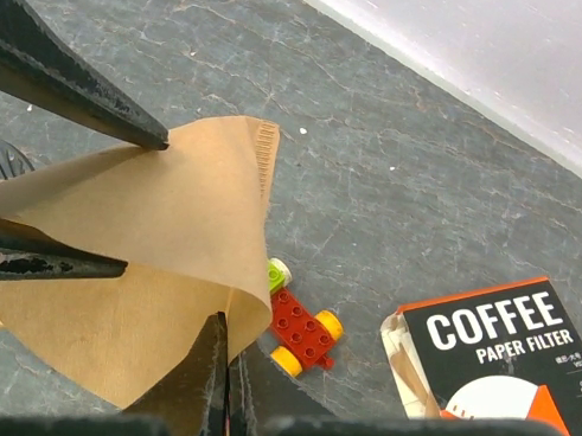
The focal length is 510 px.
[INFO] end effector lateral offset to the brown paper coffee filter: left 16 millimetres
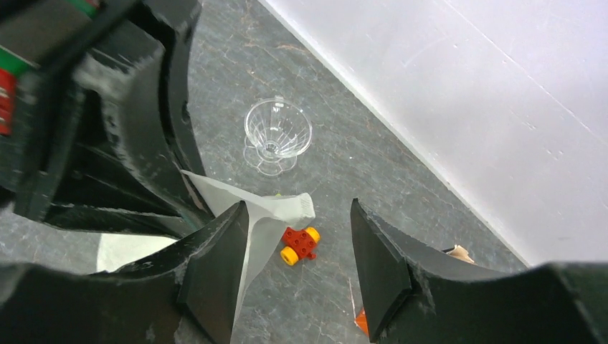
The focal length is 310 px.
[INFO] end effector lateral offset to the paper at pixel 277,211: left 8 millimetres
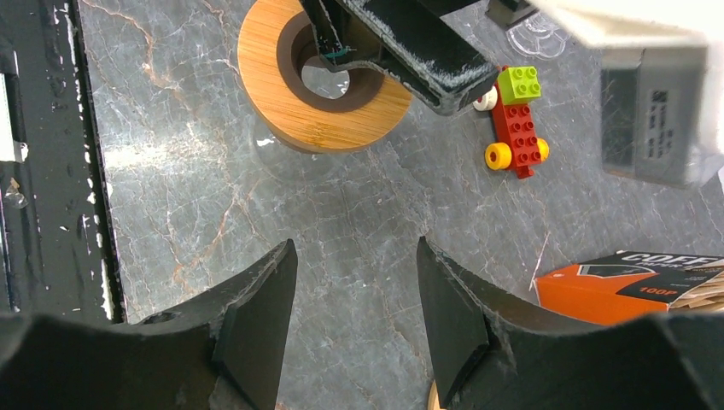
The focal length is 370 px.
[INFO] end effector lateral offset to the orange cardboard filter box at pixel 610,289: right 211 millimetres
